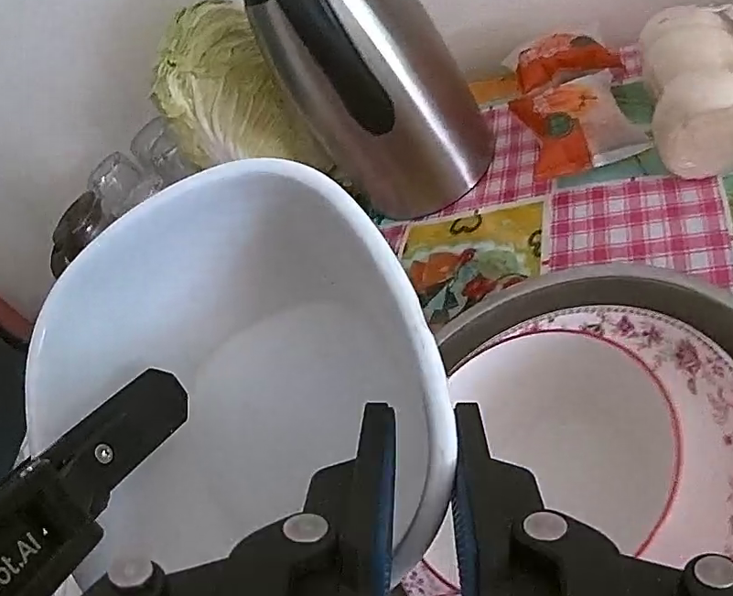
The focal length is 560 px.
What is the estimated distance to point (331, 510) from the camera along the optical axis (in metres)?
0.086

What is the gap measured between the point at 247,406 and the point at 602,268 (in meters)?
0.194

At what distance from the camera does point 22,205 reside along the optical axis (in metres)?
0.960

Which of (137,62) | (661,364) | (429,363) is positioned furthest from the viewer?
(137,62)

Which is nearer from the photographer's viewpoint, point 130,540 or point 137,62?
point 130,540

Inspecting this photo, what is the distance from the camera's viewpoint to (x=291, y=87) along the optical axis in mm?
385

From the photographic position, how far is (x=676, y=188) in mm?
331

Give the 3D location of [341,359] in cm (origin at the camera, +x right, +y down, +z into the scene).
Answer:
(-0.7, 1.7, 15.8)

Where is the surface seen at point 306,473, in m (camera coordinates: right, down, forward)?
(-0.018, 0.050, 0.155)

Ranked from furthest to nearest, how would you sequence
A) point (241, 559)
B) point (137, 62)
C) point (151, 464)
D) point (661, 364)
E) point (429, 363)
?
point (137, 62)
point (661, 364)
point (151, 464)
point (429, 363)
point (241, 559)

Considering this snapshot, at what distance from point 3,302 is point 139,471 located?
5.184ft

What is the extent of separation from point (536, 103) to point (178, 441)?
13.72 inches

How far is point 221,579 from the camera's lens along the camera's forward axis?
2.65 inches

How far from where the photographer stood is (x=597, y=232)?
1.141 ft

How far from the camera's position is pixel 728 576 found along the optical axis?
58mm

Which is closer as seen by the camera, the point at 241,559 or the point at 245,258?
the point at 241,559

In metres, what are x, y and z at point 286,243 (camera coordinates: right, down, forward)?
(-0.020, -0.014, 0.142)

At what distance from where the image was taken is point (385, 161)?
414mm

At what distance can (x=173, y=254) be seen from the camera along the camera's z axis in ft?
0.476

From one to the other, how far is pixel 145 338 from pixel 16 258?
49.93 inches

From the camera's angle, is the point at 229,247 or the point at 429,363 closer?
the point at 429,363

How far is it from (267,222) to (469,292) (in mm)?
259
